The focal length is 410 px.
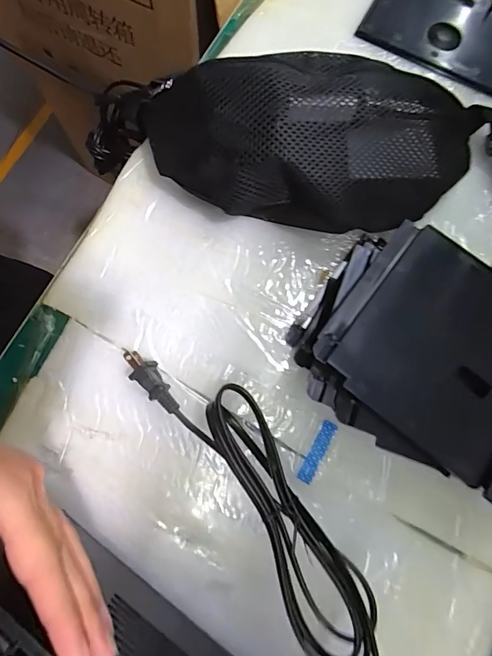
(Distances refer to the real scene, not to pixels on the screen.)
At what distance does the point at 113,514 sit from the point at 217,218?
0.253 metres

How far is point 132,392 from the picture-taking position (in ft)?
1.093

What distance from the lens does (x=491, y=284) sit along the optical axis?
0.903ft

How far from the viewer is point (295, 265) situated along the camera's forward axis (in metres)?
0.351

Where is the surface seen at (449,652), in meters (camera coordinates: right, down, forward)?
(0.143, 0.228, 0.317)

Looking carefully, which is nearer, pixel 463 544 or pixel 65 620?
pixel 65 620

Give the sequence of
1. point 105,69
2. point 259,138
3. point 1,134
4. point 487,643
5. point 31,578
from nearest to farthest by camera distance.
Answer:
1. point 31,578
2. point 259,138
3. point 487,643
4. point 105,69
5. point 1,134

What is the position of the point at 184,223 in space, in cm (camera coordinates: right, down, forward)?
(-5.6, -9.5, 35.4)

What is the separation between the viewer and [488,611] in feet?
1.059

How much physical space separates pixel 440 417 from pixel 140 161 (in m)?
0.310

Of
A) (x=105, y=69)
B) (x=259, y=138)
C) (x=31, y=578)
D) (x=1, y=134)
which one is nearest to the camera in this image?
(x=31, y=578)

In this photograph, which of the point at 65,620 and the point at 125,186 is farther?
the point at 125,186

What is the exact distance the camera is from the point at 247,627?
12.10 inches

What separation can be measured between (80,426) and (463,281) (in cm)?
30.1

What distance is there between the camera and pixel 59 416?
12.87 inches

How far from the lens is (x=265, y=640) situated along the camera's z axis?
0.305 metres

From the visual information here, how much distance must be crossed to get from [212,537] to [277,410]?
10.6 cm

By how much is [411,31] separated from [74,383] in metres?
0.445

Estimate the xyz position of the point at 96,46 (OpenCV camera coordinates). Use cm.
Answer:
(-20.3, -38.1, 51.3)

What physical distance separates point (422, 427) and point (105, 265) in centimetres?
27.2

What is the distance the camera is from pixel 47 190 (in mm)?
1094

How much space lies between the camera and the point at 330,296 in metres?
0.335

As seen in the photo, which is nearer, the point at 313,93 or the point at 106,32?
the point at 313,93
